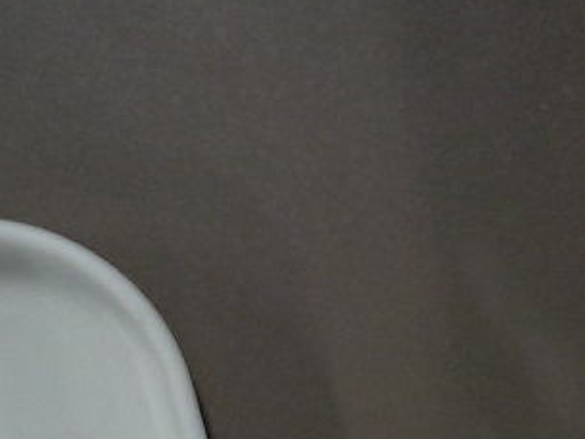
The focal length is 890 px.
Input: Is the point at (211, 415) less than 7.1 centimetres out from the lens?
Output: no
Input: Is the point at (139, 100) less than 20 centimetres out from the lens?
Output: yes
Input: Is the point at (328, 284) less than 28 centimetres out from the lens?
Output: yes
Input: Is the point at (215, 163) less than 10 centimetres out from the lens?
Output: no
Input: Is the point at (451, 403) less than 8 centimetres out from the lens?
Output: no
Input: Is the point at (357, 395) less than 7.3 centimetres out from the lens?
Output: no
